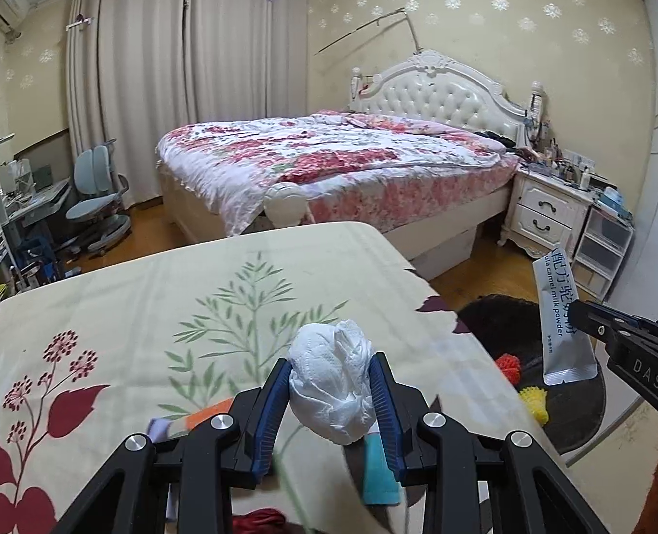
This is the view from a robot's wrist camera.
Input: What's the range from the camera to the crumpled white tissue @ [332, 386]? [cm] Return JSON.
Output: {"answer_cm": 10.9}
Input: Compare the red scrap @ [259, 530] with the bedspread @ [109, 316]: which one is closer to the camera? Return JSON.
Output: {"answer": "red scrap"}
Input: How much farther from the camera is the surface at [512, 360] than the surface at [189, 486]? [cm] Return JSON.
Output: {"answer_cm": 34.2}
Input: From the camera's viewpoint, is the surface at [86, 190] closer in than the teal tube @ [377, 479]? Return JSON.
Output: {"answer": false}
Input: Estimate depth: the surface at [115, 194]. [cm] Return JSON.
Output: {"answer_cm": 182.6}
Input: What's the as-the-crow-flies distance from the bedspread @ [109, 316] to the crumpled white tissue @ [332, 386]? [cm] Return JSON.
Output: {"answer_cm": 31.1}
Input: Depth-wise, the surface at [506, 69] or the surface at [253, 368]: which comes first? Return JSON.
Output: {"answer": "surface at [253, 368]"}
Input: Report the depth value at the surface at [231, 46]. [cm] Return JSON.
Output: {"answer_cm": 220.3}
